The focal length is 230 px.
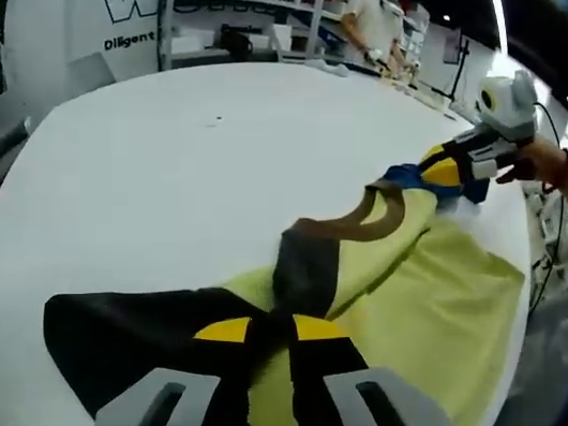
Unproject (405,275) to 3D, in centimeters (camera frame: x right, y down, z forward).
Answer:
(11.8, 5.9, 19.1)

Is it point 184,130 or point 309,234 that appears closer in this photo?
point 309,234

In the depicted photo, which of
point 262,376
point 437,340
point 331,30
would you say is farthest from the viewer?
point 331,30

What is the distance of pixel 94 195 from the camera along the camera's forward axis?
0.200 m

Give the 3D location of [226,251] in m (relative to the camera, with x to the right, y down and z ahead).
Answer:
(-0.048, 0.032, 0.185)

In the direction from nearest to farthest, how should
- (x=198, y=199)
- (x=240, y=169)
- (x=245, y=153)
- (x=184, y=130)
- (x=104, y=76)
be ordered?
1. (x=198, y=199)
2. (x=240, y=169)
3. (x=245, y=153)
4. (x=184, y=130)
5. (x=104, y=76)

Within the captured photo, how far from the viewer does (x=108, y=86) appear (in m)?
0.550

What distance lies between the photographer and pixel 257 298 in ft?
0.471

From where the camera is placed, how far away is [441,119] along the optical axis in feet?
2.661

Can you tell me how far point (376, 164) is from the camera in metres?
0.333

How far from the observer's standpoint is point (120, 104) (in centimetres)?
40.5

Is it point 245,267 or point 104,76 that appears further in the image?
point 104,76

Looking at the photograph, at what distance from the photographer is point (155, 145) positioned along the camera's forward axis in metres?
0.284

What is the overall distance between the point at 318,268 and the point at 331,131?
1.023 feet

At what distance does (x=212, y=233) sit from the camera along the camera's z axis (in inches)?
7.68

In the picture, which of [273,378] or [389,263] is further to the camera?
[389,263]

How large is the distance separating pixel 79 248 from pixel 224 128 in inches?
10.82

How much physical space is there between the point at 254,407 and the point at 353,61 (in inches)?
65.22

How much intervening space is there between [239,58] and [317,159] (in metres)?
1.935

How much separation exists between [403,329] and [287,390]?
0.105 m

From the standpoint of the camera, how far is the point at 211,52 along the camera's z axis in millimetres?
1538

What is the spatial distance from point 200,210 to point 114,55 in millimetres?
2484

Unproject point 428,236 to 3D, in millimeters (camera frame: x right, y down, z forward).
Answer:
(154, 24, 207)
